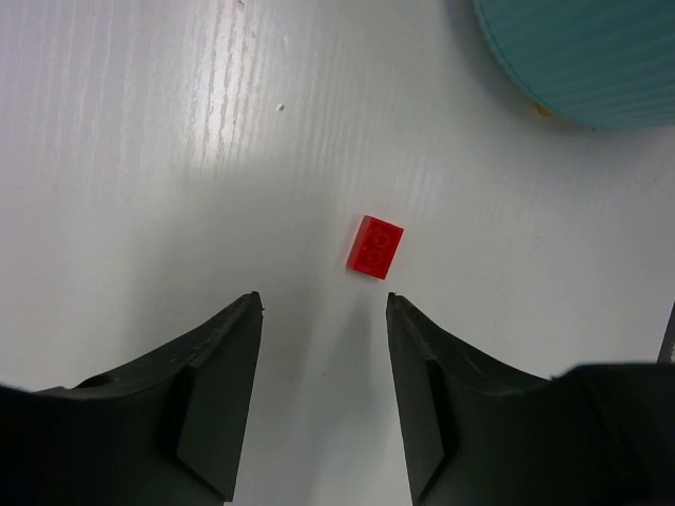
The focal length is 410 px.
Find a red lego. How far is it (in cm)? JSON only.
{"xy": [378, 237], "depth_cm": 18.1}
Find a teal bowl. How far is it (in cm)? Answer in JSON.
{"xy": [594, 60], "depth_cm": 13.1}
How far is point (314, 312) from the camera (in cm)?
18.6
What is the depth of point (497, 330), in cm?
21.1
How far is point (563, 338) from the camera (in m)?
0.22
